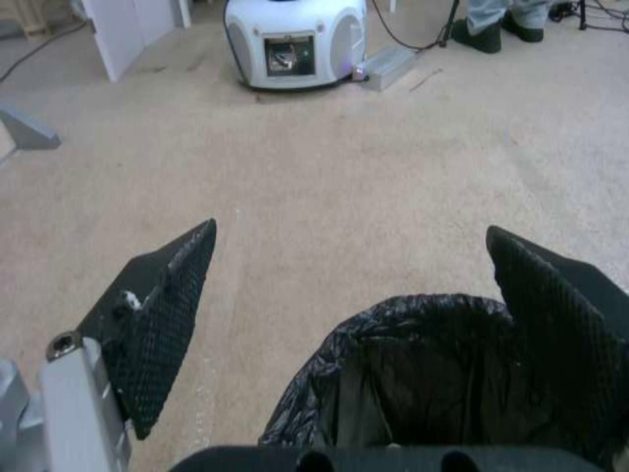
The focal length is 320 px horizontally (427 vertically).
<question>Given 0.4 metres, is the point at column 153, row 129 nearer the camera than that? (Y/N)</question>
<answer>N</answer>
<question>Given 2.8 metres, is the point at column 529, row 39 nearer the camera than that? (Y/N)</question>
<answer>Y</answer>
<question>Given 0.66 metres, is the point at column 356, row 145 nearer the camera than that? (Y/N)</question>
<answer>N</answer>
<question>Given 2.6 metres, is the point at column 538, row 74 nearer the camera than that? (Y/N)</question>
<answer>Y</answer>
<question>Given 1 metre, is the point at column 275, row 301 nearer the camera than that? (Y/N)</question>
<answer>Y</answer>
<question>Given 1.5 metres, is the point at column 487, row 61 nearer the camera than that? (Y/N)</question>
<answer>Y</answer>
